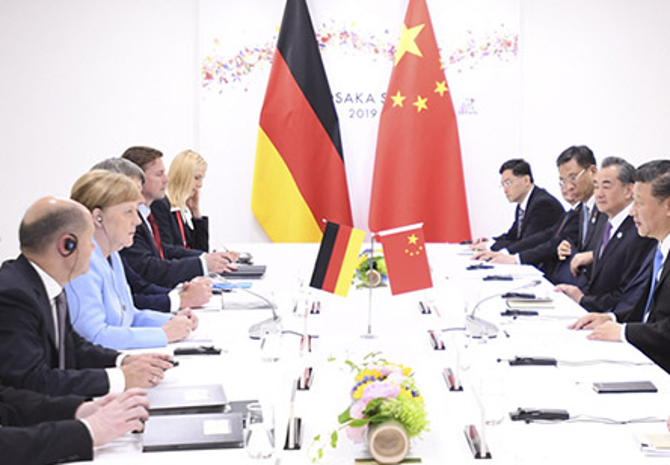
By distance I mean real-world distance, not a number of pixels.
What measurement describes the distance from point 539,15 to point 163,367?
20.3 ft

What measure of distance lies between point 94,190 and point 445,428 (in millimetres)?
1854

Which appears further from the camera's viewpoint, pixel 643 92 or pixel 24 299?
pixel 643 92

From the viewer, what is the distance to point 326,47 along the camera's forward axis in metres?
8.50

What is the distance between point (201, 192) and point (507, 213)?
106 inches

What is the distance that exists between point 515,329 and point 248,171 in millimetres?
4790

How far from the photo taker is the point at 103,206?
3.88m

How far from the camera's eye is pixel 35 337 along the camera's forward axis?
9.76 ft

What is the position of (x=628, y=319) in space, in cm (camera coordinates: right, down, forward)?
(143, 42, 473)

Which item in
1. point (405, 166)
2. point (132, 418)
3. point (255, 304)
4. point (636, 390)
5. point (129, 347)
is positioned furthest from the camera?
point (405, 166)

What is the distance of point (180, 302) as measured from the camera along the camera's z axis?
477cm

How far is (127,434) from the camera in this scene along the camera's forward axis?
260 centimetres

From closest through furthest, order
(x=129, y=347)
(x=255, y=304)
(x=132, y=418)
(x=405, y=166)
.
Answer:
(x=132, y=418) → (x=129, y=347) → (x=255, y=304) → (x=405, y=166)

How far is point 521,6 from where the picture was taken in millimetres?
8411

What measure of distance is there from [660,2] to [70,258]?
679cm

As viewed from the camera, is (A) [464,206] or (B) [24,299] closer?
(B) [24,299]

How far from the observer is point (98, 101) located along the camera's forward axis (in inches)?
335

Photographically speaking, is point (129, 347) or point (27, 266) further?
point (129, 347)

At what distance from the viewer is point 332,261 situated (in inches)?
164

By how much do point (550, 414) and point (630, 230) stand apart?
2723 millimetres

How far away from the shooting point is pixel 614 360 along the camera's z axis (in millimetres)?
3509

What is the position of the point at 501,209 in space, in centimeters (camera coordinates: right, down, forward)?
(148, -21, 867)

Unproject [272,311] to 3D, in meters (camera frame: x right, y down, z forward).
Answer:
(-0.28, 0.36, 4.54)
